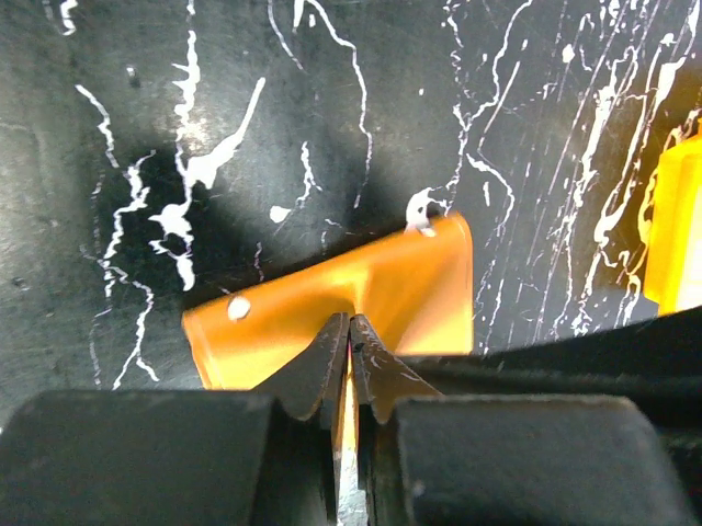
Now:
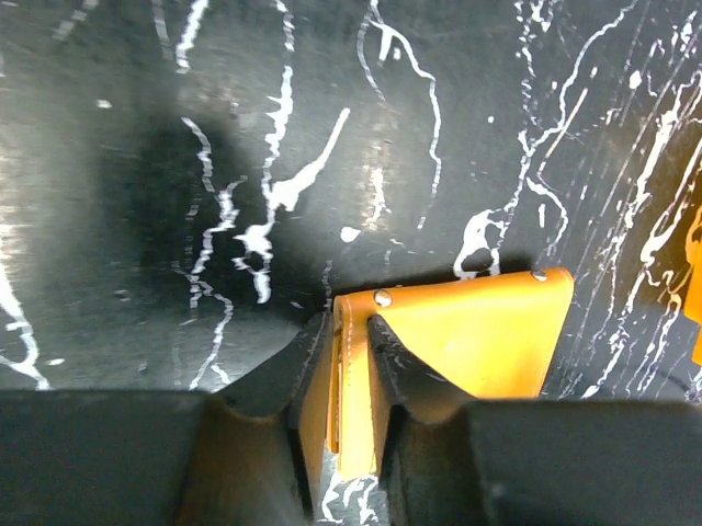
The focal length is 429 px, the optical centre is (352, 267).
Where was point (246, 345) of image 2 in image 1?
[173, 337]
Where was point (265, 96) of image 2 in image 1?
[170, 64]
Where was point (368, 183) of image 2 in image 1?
[294, 158]
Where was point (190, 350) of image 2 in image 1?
[109, 344]
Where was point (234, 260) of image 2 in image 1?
[150, 243]
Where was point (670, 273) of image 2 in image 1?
[626, 253]
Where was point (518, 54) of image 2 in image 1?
[443, 23]
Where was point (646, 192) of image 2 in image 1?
[592, 169]
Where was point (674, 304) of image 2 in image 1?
[633, 285]
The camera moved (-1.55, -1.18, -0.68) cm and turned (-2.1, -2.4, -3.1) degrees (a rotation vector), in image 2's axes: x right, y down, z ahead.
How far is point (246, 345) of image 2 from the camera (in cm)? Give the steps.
Same point in image 1: (173, 337)
Lens distortion: small
Without the rotation = (173, 337) rotated by (2.1, 2.4, 3.1) degrees = (192, 311)
Shift in x = 192 − 246 = -54 px
Pixels from centre = 192 − 352 = -160 px
Depth = (focal length × move right − pixels from centre × move ahead) ÷ shift = (429 × (-1.55) − (-160) × (-0.68)) ÷ (-54) = (-664.95 − 108.8) ÷ (-54) = -773.75 ÷ (-54) = 14.3 cm
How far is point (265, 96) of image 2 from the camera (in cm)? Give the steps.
Same point in image 1: (170, 64)
Lens distortion: small
Without the rotation = (170, 64) rotated by (2.1, 2.4, 3.1) degrees = (199, 39)
Shift in x = 199 − 265 = -66 px
Pixels from centre = 199 − 352 = -153 px
Depth = (focal length × move right − pixels from centre × move ahead) ÷ shift = (429 × (-1.55) − (-153) × (-0.68)) ÷ (-66) = (-664.95 − 104.04) ÷ (-66) = -768.99 ÷ (-66) = 11.7 cm
